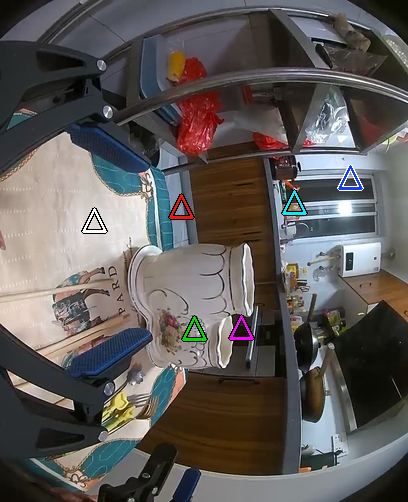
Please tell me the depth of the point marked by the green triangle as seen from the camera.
~21.3 cm
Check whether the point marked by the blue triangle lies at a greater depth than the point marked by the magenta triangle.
yes
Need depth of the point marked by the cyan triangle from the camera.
~198.9 cm
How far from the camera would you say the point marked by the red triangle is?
~165.1 cm
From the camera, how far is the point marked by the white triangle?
~19.2 cm
